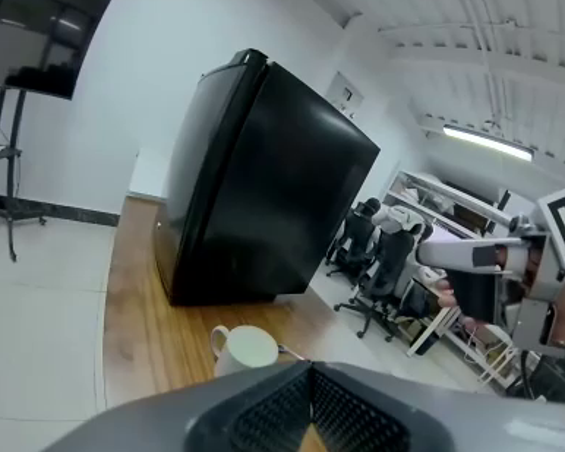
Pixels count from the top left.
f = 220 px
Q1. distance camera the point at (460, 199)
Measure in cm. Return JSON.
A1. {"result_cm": 287.9}

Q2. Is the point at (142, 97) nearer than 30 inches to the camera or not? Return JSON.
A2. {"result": false}

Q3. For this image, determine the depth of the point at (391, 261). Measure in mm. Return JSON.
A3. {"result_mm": 1764}

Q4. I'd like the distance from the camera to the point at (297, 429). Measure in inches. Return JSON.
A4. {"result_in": 3.2}

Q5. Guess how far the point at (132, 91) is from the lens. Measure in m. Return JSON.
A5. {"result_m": 1.422}

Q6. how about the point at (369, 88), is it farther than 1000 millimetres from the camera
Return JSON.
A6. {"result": true}

